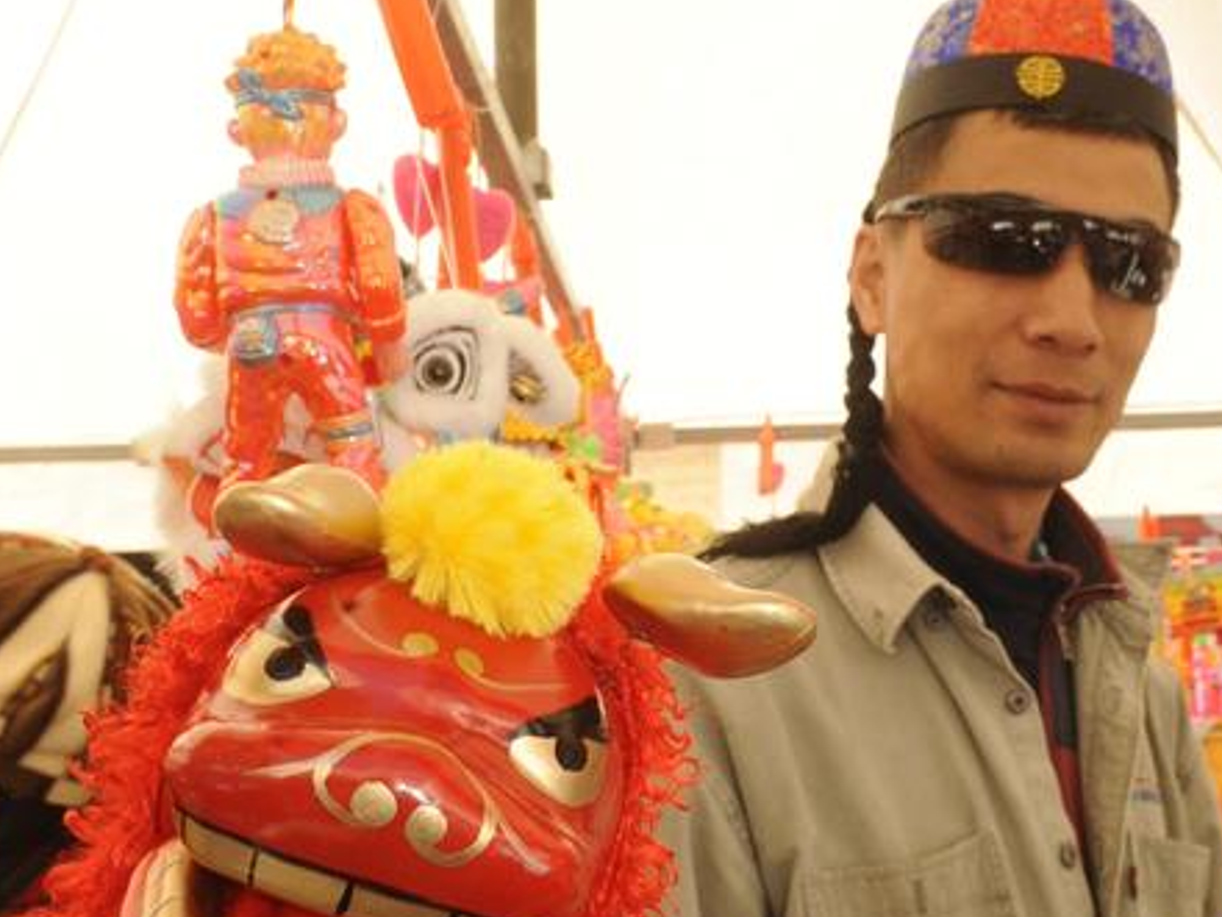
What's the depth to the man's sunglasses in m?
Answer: 1.180 m
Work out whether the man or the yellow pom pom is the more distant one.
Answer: the man
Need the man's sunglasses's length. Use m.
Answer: 0.152 m
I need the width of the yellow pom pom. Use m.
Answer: 0.068 m
